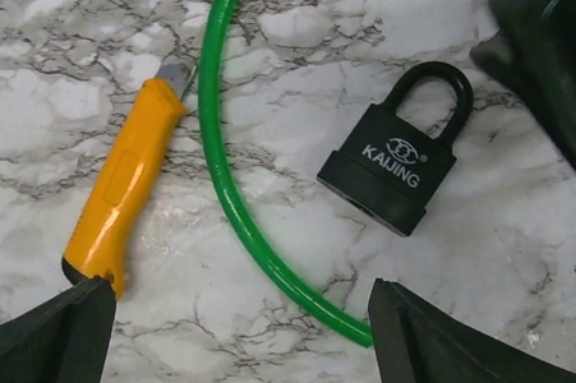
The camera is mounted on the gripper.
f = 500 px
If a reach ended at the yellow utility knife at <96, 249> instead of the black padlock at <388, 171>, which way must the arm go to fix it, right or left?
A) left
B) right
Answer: B)
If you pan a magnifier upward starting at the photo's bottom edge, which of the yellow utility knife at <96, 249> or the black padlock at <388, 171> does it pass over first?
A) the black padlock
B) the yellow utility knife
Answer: B)
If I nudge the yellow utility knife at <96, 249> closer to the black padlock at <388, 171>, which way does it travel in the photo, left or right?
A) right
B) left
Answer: A)
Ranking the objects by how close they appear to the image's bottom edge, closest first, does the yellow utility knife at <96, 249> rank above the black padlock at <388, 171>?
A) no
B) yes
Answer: B)
